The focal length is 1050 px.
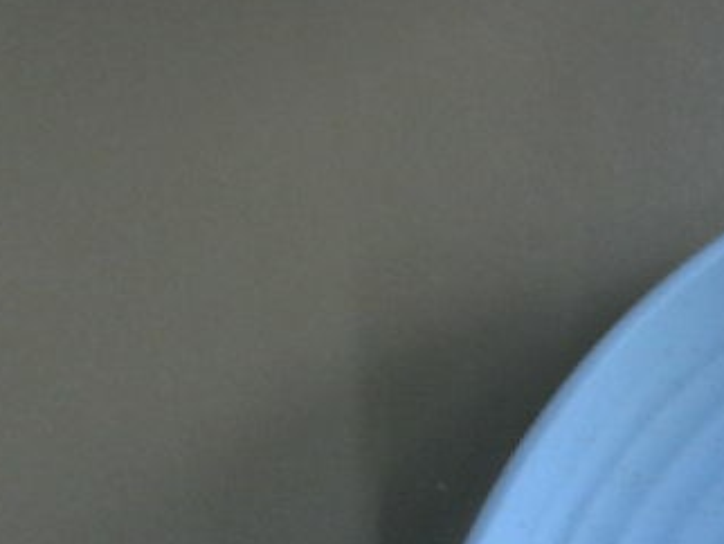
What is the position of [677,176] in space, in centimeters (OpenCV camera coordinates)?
(5.6, -1.7, 18.2)

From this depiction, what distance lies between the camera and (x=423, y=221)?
0.593ft

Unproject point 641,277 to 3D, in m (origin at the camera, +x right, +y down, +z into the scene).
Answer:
(0.050, 0.001, 0.183)

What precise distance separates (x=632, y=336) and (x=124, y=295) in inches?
3.28

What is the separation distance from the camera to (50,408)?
0.180 meters

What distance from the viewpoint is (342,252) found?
0.180 m

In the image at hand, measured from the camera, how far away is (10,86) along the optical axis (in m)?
0.178

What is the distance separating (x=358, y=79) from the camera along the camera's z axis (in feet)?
0.589

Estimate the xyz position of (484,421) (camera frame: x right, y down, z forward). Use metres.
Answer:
(0.021, 0.026, 0.182)

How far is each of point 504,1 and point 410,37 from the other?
0.018 meters

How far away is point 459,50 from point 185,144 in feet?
0.162

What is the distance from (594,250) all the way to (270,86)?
2.48 inches

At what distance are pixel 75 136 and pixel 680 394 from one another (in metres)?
0.108

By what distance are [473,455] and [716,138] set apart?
0.071 m

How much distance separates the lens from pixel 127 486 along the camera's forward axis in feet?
0.592

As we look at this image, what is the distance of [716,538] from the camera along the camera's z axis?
0.179 m

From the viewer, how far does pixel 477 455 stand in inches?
7.19

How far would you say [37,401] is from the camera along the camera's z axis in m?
0.180
